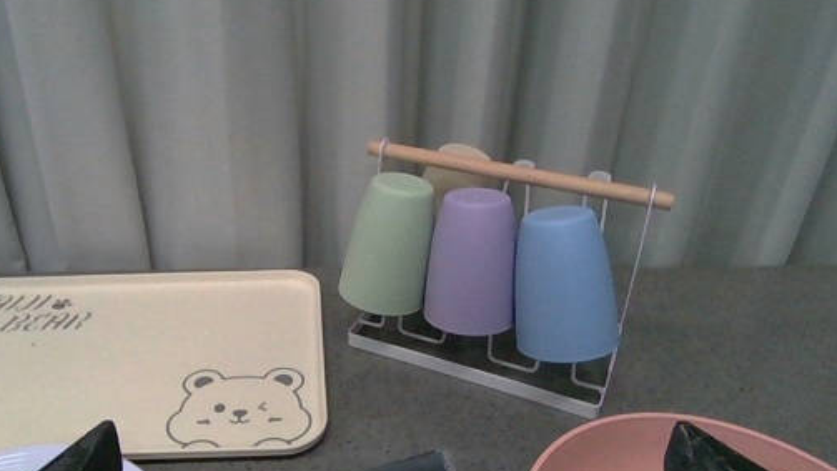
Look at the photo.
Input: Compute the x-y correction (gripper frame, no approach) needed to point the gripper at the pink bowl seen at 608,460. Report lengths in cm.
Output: Shift 16.3 centimeters to the right and 22.1 centimeters down.
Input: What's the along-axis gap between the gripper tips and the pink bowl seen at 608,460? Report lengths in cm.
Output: About 22.0 centimeters.
